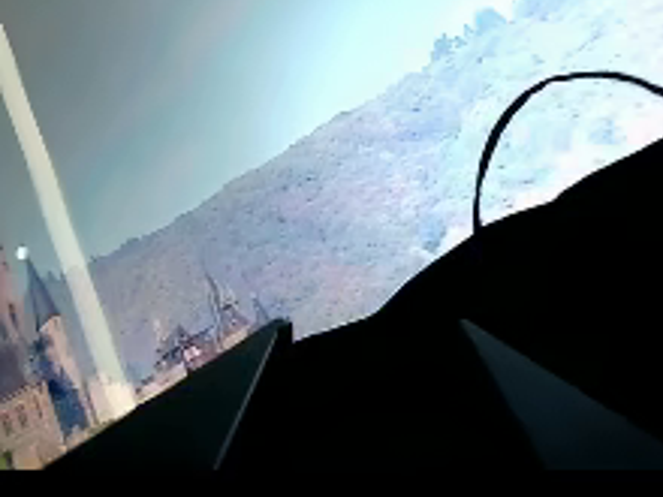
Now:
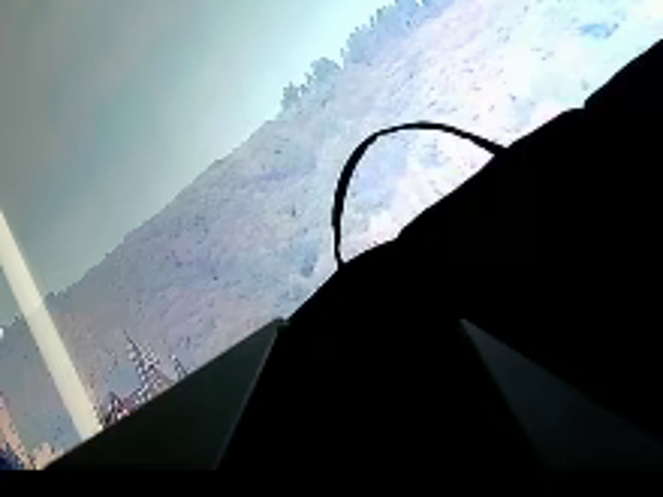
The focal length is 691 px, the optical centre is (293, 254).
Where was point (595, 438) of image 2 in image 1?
on the gripper
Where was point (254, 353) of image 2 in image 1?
on the gripper
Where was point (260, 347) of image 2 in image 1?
on the gripper
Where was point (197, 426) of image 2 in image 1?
on the gripper
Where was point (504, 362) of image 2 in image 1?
on the gripper
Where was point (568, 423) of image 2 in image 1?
on the gripper
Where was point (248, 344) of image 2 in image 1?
on the gripper
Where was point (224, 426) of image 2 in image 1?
on the gripper
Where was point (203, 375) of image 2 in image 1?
on the gripper
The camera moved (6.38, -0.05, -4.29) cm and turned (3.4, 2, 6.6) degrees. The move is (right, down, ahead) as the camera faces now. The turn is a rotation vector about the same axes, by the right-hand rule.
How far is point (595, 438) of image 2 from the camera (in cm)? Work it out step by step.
Same point in image 1: it moves with the camera, so can't triangulate
Estimated depth: about 10.9 cm
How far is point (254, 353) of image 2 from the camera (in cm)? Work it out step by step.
Same point in image 1: it moves with the camera, so can't triangulate
Estimated depth: about 14.7 cm
